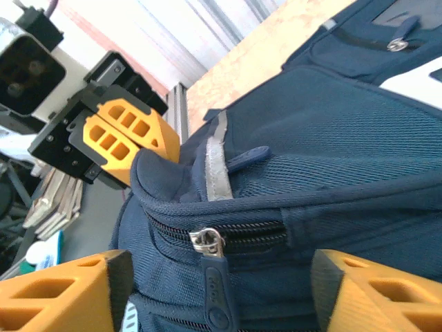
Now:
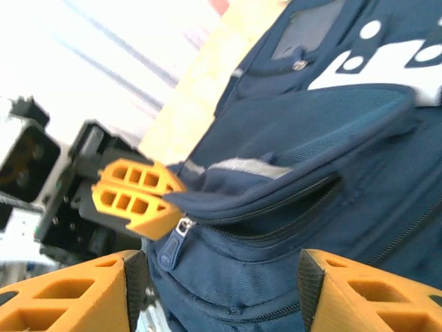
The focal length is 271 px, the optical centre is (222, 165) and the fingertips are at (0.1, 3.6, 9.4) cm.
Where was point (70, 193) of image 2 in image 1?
[69, 117]
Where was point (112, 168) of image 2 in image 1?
[111, 106]
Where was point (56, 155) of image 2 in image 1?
[62, 76]
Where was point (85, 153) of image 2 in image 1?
[99, 83]
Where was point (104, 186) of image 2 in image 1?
[97, 121]
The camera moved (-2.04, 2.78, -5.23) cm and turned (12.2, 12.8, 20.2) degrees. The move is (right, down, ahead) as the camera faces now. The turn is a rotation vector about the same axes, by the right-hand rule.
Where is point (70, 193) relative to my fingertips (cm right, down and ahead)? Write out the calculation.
In image 1: (69, 117)
Lens distortion: small
Corrected for the turn = (69, 117) rotated by (-12.2, -12.8, -20.2) degrees = (-23, 249)
Disparity in x = -23 - 70 = -93 px
Pixels from centre = -23 - 222 = -245 px
Depth = (focal length * move right - pixels from centre * move ahead) / disparity = (271 * (-2.04) - (-245) * (-5.23)) / (-93) = (-552.84 - 1281.35) / (-93) = -1834.19 / (-93) = 19.7 cm
Right of the camera = (x - centre x) * depth / focal length = (70 - 222) * 19.7 / 271 = -11.0 cm
Down from the camera = (y - centre y) * depth / focal length = (193 - 165) * 19.7 / 271 = 2.0 cm
Offset = (right, down, depth) - fingertips = (-11.0, 2.0, 19.7) - (0.1, 3.6, 9.4) = (-11.1, -1.6, 10.3) cm
If I closed now, would that point be between the fingertips? no
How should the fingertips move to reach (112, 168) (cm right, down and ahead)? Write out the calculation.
In image 1: (111, 106)
Lens distortion: small
Corrected for the turn = (111, 106) rotated by (-12.2, -12.8, -20.2) degrees = (29, 218)
Disparity in x = 29 - 112 = -83 px
Pixels from centre = 29 - 222 = -193 px
Depth = (focal length * move right - pixels from centre * move ahead) / disparity = (271 * (-2.04) - (-193) * (-5.23)) / (-83) = (-552.84 - 1009.39) / (-83) = -1562.23 / (-83) = 18.8 cm
Right of the camera = (x - centre x) * depth / focal length = (112 - 222) * 18.8 / 271 = -7.6 cm
Down from the camera = (y - centre y) * depth / focal length = (168 - 165) * 18.8 / 271 = 0.2 cm
Offset = (right, down, depth) - fingertips = (-7.6, 0.2, 18.8) - (0.1, 3.6, 9.4) = (-7.7, -3.4, 9.4) cm
If I closed now, would that point be between the fingertips? no
